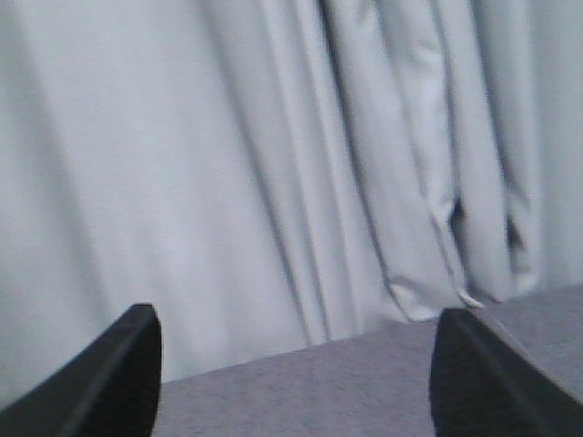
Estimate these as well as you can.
Operator: depth from camera for the spot at (401,183)
Measure in m.
Robot: approx. 0.616 m
Operator: depth from camera for the spot at (265,56)
Measure in m.
Robot: approx. 0.573 m
Operator: depth from camera for the spot at (180,254)
Measure in m.
Robot: approx. 0.631 m
Operator: depth from camera for the spot at (428,28)
Measure in m.
Robot: approx. 0.570 m
Operator: depth from camera for the spot at (3,341)
Measure in m.
Robot: approx. 0.613 m
Operator: depth from camera for the spot at (84,357)
Measure in m.
Robot: approx. 0.091 m
Operator: dist the spot at (447,120) to the spot at (3,341)? Measure in m.
Robot: approx. 0.496 m
Operator: does the camera sit more than 1 m from the spot at (447,120)
Robot: no
